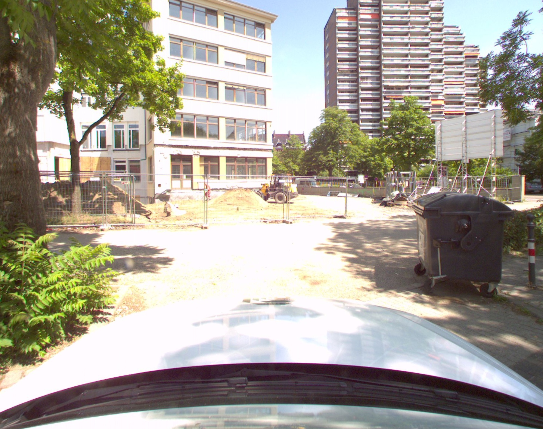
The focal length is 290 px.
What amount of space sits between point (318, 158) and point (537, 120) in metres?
31.5

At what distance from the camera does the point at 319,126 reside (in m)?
41.3

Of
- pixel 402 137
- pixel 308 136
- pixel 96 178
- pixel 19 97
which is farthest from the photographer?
pixel 308 136

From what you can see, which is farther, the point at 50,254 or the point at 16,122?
the point at 16,122

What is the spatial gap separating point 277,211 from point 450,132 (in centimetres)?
1791

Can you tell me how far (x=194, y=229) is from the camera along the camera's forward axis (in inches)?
419

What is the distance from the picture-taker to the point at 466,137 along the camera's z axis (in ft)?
78.4

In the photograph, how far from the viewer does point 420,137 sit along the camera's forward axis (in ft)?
108

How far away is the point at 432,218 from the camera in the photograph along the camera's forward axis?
4.29m

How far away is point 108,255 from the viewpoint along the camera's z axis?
3145mm

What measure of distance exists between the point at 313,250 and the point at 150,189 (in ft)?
89.0

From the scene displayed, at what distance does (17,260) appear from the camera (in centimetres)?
297

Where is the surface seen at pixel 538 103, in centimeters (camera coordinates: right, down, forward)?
(706, -291, 770)

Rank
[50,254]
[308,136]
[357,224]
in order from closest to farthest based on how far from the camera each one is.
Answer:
[50,254]
[357,224]
[308,136]

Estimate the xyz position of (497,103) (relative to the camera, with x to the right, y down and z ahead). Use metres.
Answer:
(6.06, -2.94, 7.77)

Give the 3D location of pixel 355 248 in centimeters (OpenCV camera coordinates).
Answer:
(207, 80, 746)

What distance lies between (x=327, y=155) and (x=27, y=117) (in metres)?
42.1

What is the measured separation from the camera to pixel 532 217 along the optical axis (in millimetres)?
6945

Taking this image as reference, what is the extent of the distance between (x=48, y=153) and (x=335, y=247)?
33262 mm

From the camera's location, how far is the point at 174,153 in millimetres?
28383

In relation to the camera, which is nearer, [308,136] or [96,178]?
[96,178]

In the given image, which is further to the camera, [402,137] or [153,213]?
[402,137]

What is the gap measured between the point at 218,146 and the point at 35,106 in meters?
28.0
